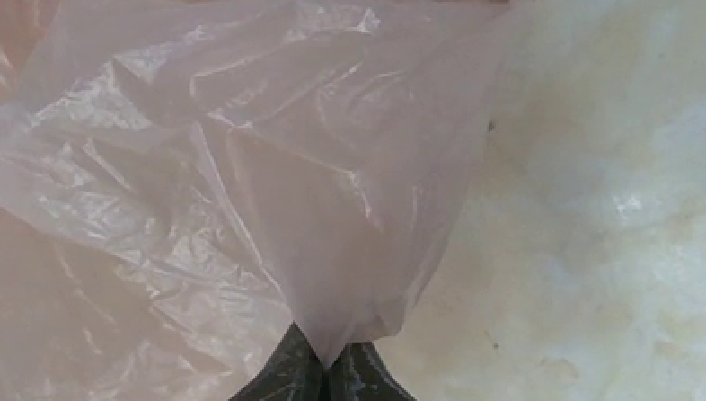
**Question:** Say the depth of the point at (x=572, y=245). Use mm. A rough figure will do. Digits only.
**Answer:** 180

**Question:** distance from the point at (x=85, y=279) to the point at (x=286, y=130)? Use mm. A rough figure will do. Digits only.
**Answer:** 86

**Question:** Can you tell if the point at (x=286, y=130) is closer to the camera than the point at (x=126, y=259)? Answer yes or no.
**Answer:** Yes

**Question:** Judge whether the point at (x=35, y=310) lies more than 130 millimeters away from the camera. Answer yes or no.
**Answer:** Yes

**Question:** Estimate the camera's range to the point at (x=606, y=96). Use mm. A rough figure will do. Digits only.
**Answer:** 163

